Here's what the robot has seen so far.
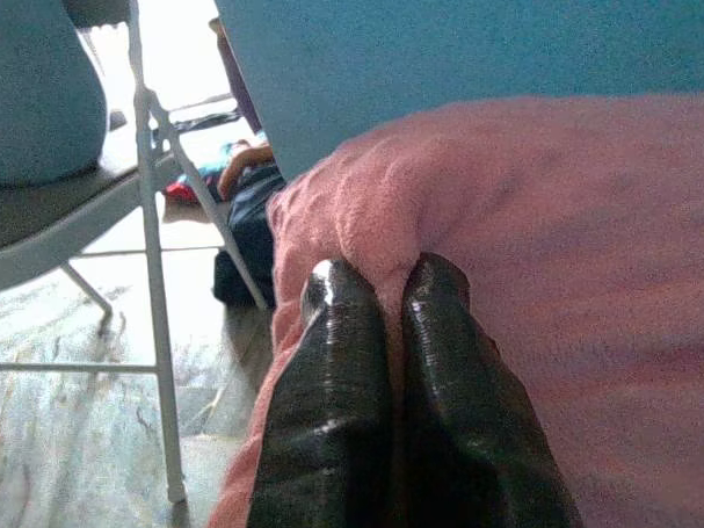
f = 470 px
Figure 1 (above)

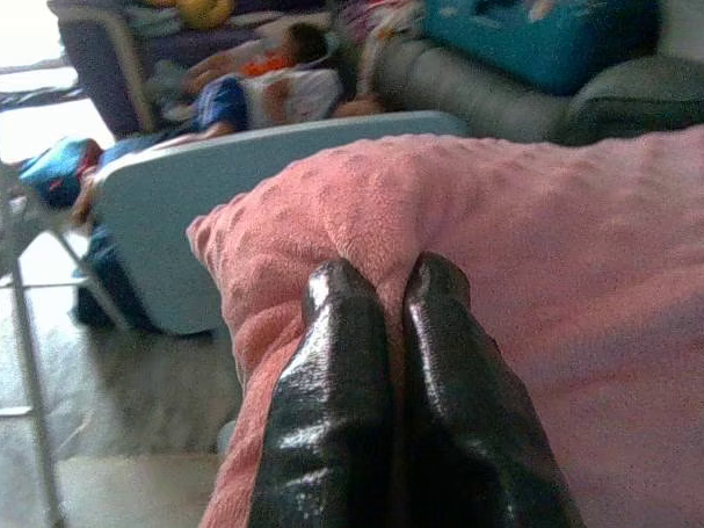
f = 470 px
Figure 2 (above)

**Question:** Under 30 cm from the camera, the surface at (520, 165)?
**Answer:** yep

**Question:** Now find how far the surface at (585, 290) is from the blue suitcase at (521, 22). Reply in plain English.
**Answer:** Looks like 101.9 cm.

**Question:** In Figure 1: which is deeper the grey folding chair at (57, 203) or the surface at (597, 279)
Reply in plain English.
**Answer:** The grey folding chair at (57, 203) is deeper.

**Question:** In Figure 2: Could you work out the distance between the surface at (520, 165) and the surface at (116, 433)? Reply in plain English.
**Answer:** About 90.7 cm.

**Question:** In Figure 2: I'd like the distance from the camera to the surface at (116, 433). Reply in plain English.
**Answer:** About 84.6 cm from the camera.

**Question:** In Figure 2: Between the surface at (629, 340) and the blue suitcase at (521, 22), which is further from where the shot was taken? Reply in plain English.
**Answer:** Looks like the blue suitcase at (521, 22).

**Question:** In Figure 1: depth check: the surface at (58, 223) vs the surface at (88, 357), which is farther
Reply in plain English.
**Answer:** The surface at (88, 357) is further away.

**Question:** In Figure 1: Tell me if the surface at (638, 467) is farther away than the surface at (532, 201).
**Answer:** nope

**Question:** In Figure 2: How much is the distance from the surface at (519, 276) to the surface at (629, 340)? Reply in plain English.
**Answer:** About 2.7 cm apart.

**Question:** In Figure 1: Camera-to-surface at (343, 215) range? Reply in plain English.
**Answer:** Depth: 9.6 cm.

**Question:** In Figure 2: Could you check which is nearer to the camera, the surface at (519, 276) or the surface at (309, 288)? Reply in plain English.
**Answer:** The surface at (309, 288) is closest.

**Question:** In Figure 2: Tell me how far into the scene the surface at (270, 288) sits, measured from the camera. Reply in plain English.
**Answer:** Roughly 11.6 cm.

